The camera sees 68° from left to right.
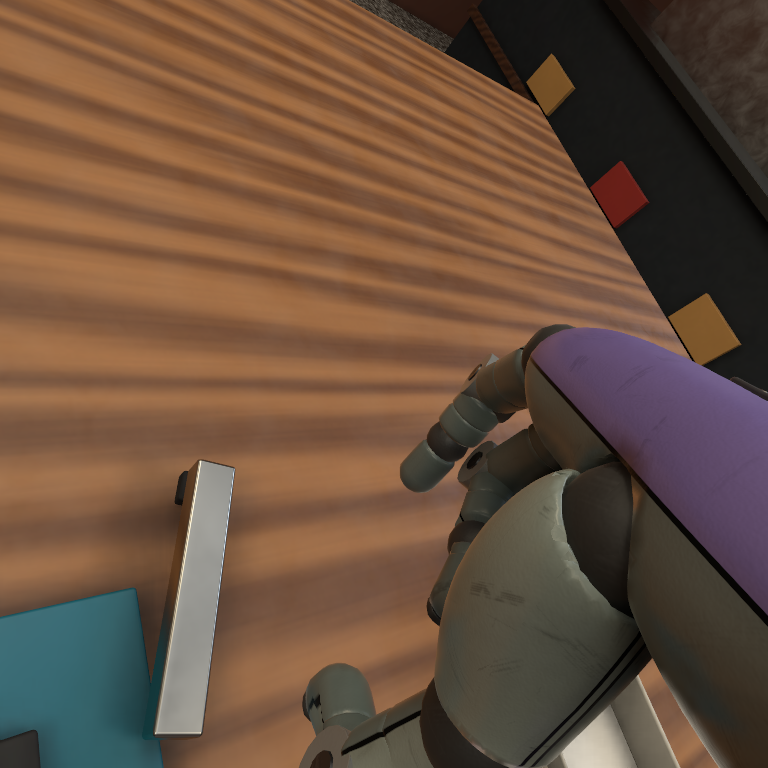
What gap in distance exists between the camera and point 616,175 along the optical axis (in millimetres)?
2098

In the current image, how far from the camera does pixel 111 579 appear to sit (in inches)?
11.52

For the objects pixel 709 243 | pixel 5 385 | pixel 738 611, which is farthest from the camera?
pixel 709 243

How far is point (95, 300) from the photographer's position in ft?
1.204

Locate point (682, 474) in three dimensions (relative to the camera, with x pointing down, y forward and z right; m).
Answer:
(0.011, 0.069, 0.036)

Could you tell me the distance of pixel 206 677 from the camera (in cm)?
25.7

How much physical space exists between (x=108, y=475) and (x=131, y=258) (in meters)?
0.164

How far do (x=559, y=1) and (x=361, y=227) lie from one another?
2.330 metres

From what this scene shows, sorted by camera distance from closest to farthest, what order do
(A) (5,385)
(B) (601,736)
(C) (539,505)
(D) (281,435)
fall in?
(C) (539,505) < (A) (5,385) < (D) (281,435) < (B) (601,736)

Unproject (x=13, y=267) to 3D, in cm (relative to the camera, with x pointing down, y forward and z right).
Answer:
(-7.1, 34.6, -22.6)

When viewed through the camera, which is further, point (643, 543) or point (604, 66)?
point (604, 66)

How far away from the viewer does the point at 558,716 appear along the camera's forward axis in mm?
82

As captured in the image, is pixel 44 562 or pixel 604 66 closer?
pixel 44 562

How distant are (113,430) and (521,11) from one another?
277.4 cm

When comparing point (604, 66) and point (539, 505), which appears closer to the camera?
point (539, 505)

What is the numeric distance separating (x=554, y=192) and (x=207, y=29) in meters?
0.625

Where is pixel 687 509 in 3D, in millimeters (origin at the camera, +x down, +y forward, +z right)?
(15, 66, 35)

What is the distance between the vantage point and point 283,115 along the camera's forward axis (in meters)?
0.607

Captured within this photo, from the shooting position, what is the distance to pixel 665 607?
0.063 m

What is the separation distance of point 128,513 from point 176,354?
115 mm

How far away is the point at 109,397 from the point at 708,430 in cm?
33.8

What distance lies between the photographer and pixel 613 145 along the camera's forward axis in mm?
2128

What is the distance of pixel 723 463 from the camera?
0.219ft
